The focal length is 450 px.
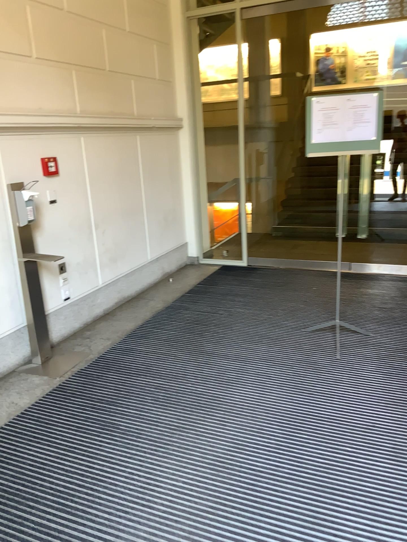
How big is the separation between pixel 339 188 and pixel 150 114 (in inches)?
95.0

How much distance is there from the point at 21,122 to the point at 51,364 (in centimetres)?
175

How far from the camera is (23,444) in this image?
2465mm

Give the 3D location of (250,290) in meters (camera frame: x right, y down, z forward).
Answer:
(0.49, 0.26, 4.69)

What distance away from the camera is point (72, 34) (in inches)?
144

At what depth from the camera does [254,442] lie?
94.1 inches

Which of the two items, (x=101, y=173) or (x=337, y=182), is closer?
(x=337, y=182)

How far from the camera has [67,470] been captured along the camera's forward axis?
2254 millimetres

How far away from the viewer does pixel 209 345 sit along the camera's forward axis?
11.7ft

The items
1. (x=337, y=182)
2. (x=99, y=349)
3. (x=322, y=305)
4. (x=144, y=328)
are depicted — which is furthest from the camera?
(x=322, y=305)

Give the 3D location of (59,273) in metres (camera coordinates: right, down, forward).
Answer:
(-1.17, 0.07, 3.69)

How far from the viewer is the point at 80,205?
387 cm

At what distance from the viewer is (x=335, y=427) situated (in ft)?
8.10

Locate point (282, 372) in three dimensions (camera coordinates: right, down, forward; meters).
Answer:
(0.54, 0.73, 3.07)

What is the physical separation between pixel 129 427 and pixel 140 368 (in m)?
0.70

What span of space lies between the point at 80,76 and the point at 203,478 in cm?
321

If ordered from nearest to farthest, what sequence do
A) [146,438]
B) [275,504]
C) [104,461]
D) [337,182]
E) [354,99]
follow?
[275,504] < [104,461] < [146,438] < [354,99] < [337,182]

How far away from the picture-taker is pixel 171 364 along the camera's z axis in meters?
3.28

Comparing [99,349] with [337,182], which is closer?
[337,182]

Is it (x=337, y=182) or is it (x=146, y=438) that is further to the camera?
(x=337, y=182)

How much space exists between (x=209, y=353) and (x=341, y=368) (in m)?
0.95

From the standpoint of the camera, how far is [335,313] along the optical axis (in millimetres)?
3379

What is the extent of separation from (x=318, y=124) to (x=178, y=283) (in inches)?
95.4
